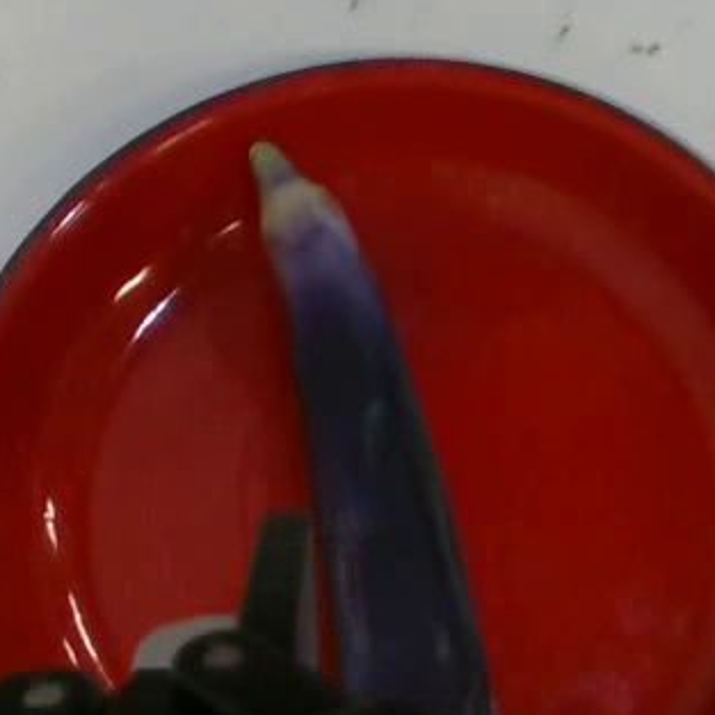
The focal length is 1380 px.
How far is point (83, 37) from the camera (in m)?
0.457
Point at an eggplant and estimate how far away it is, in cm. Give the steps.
Pixel: (407, 627)
Edge pixels: (309, 456), (426, 435)
Apparent span = √((426 - 309)² + (456 - 435)²) = 119 px
Physical span ≈ 3.1 cm
Depth = focal length × physical span / apparent span = 1380 × 3.1 / 119 = 35.9 cm
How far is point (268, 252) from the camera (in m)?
0.391
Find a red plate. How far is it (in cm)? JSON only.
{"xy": [636, 384], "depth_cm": 38.5}
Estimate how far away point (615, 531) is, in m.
0.370
